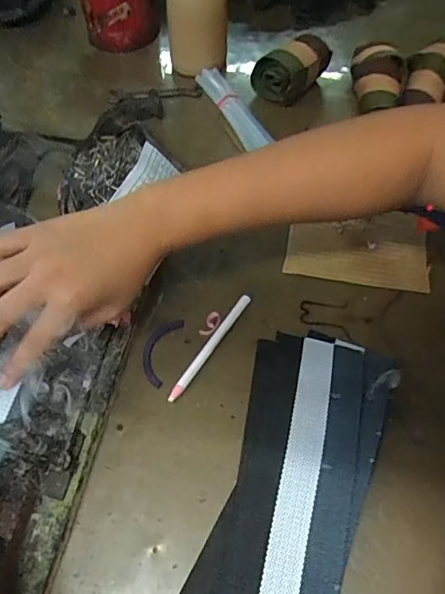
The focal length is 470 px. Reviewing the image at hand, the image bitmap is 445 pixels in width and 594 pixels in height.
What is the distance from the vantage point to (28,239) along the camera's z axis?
0.317 m

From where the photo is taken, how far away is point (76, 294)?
0.995 ft

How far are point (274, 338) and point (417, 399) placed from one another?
0.409 feet

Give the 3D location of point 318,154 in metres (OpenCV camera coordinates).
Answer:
(0.062, -0.093, 0.317)

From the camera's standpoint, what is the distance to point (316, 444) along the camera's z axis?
357 mm

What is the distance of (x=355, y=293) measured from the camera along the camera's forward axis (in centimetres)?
45.6

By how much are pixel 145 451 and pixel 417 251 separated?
0.317 metres

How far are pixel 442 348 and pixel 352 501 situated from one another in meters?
0.163

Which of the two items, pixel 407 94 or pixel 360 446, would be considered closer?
pixel 360 446

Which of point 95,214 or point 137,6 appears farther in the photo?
point 137,6

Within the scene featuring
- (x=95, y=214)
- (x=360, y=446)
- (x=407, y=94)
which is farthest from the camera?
(x=407, y=94)

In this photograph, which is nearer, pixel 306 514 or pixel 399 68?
pixel 306 514

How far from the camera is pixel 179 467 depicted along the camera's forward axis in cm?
37.3

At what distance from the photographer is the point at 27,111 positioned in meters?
0.641

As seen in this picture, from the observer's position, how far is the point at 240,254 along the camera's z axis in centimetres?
46.9

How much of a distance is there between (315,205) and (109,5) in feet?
1.614

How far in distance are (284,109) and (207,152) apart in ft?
0.390

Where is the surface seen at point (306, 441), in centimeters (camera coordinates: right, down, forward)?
(6.2, 10.8, 36.0)

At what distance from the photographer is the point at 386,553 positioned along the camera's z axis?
13.53 inches

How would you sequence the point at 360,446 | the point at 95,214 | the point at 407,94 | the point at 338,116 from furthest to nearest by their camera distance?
the point at 338,116 > the point at 407,94 > the point at 360,446 > the point at 95,214

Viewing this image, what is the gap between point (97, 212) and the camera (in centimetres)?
32.5

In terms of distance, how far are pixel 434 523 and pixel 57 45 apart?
0.784 meters

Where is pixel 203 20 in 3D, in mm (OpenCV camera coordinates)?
(-24, -337, 580)
